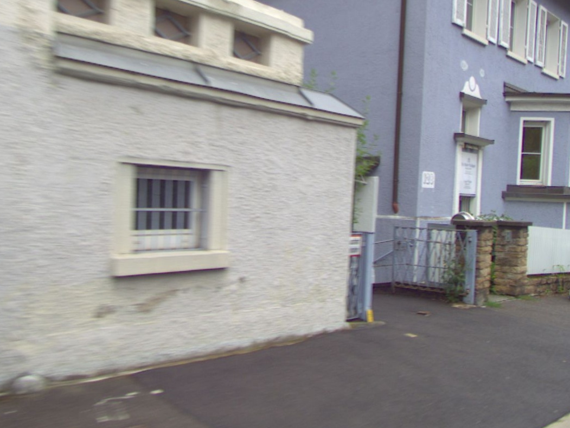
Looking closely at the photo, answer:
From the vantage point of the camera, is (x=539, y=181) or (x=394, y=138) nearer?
(x=394, y=138)

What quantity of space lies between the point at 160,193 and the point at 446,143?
8.88 meters

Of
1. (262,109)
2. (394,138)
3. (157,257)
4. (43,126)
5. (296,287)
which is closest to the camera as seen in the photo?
(43,126)

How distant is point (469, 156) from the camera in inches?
504

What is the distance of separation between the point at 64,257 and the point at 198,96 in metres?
1.74

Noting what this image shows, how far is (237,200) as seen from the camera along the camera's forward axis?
16.2 feet

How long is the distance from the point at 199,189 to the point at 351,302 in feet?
8.81

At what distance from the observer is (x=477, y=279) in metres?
8.99

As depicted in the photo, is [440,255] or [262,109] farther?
[440,255]

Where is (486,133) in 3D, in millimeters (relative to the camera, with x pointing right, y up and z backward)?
(4648, 1800, -13441)

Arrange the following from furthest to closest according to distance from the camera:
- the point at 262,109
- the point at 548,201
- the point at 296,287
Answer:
the point at 548,201
the point at 296,287
the point at 262,109

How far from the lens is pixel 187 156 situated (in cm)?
449

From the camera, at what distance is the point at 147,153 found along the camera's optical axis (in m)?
4.19

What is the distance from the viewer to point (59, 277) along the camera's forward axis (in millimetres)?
3664

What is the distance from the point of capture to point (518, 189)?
47.1ft

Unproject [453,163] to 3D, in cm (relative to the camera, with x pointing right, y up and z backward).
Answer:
(360, 106, -1233)

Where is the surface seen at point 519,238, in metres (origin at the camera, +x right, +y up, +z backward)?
(4.08, -0.41, -10.15)

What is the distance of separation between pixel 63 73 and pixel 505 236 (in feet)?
28.6

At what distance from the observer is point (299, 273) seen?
5612 millimetres

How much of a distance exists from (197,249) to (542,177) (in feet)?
41.0

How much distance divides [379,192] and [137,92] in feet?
27.7

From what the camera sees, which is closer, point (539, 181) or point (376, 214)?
point (376, 214)

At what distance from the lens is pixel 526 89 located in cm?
1420
